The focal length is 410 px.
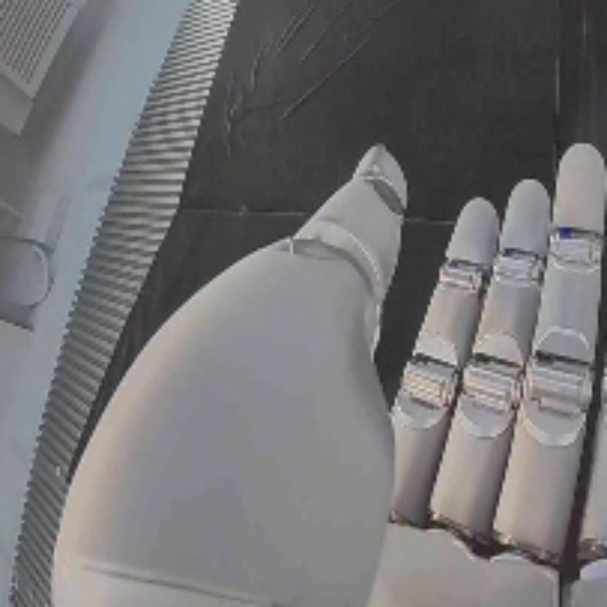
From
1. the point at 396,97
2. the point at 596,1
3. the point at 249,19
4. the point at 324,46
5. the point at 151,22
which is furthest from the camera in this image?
the point at 151,22

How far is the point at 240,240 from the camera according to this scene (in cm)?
105.1

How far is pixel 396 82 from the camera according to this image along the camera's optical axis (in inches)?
35.47

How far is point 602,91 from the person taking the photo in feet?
1.870

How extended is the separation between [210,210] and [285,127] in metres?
0.288

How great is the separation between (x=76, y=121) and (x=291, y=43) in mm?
1217

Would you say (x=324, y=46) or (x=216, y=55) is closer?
(x=324, y=46)

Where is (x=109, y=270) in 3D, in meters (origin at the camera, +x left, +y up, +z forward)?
(0.716, 0.093, 1.411)

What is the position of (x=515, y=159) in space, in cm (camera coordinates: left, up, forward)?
(-39.2, 21.5, 67.1)

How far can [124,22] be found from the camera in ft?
6.308

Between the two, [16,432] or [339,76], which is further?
[16,432]

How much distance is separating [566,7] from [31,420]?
1.998 meters

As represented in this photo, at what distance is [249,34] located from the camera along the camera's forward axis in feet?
4.304

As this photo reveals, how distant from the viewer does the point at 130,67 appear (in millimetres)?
1812

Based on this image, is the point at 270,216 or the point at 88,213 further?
the point at 88,213

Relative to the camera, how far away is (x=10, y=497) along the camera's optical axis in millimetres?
1328

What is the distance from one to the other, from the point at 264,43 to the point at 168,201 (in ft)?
1.738

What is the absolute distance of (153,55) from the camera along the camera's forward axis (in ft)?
5.795

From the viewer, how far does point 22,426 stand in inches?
55.26

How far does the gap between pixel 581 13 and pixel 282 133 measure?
30.46 inches

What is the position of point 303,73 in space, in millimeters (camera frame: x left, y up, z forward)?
(7, 530, 1100)

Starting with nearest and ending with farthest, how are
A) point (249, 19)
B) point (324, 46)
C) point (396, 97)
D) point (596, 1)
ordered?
1. point (596, 1)
2. point (396, 97)
3. point (324, 46)
4. point (249, 19)

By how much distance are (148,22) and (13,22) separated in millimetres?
698
